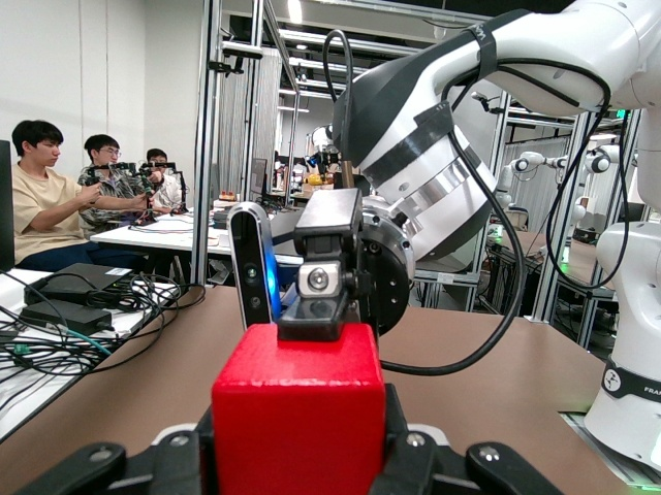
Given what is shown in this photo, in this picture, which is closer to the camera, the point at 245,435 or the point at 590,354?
the point at 245,435

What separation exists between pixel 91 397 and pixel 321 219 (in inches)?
29.42

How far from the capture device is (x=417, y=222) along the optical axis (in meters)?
0.36

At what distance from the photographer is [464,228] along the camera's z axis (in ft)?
1.18

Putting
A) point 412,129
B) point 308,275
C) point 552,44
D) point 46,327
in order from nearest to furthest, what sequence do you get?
point 308,275 < point 412,129 < point 552,44 < point 46,327

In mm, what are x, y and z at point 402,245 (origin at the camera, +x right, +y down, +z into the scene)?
(51, -5, 301)

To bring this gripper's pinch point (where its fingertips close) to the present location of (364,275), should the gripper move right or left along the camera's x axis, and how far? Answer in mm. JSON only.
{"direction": "right", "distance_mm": 24}

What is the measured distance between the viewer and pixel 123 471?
108mm

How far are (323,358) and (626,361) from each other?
31.71 inches

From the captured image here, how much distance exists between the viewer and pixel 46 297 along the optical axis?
3.560 feet

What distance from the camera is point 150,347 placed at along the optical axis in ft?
3.04

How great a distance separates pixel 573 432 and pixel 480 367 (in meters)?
0.27

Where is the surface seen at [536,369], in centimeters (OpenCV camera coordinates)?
(52.3, 30.4, 102.6)

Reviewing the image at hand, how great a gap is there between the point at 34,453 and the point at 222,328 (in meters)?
0.53

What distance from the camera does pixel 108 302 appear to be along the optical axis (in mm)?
1158

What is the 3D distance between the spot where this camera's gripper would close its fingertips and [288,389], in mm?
61

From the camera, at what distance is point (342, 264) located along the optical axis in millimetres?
157

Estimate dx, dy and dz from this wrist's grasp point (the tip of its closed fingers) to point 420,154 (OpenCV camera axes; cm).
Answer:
(8.7, -14.8, 18.6)

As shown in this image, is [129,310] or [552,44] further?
[129,310]

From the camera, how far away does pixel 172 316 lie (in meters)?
1.13

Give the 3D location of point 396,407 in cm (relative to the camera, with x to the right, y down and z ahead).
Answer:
(2.1, 5.4, 13.7)

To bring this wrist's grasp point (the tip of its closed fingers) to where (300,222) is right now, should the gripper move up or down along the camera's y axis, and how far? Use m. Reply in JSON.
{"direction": "up", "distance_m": 0.075}

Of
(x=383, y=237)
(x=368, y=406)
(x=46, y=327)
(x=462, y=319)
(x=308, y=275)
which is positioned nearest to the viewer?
(x=368, y=406)

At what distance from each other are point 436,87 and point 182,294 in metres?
1.17

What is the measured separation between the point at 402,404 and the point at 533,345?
612 mm

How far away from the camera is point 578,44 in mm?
379

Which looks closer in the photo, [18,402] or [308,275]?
[308,275]
